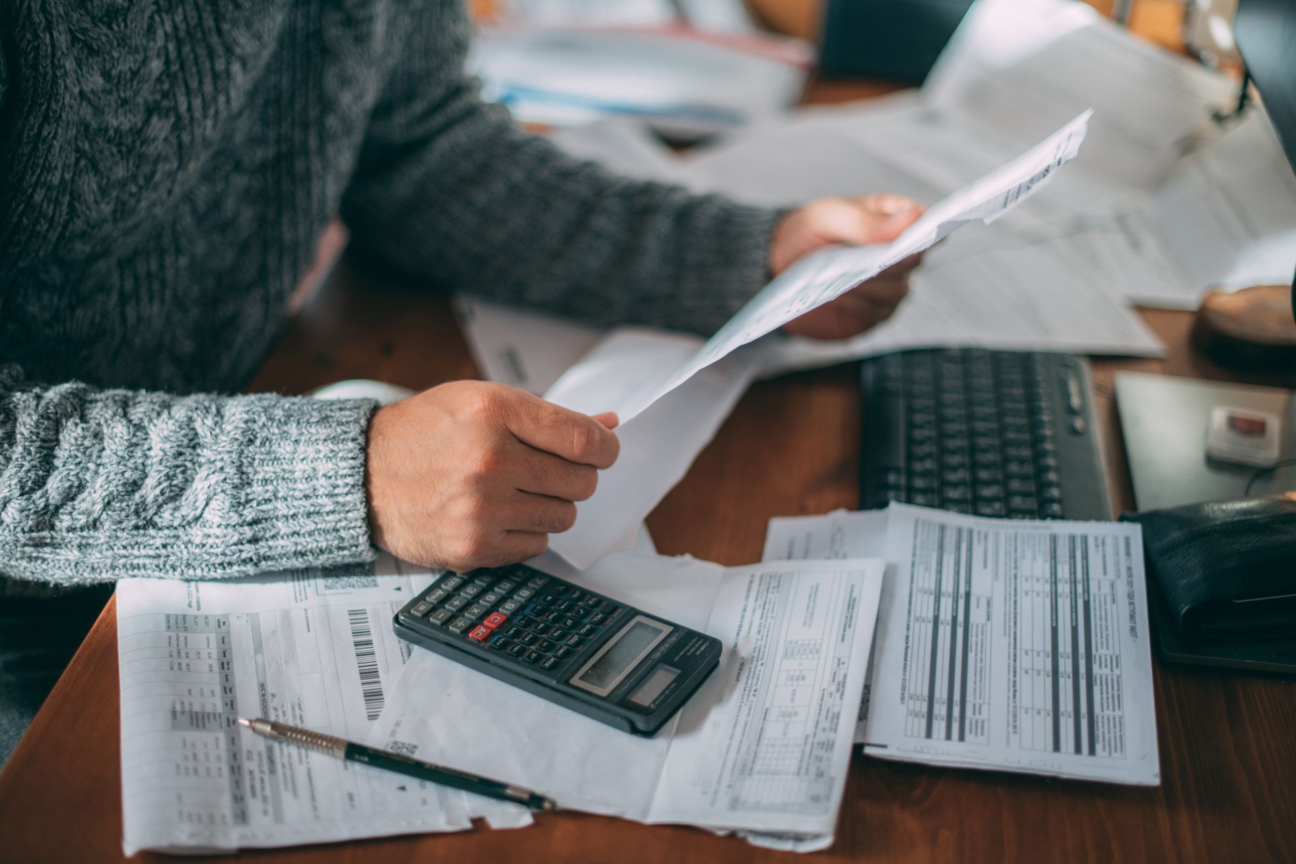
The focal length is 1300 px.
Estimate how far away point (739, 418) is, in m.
0.837
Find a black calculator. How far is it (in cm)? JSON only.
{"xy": [563, 644], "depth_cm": 63.9}
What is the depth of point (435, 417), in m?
0.673
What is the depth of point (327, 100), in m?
0.875
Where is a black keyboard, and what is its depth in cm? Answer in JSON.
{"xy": [981, 434], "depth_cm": 78.5}
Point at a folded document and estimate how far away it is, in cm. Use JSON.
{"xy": [1002, 640], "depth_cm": 65.1}
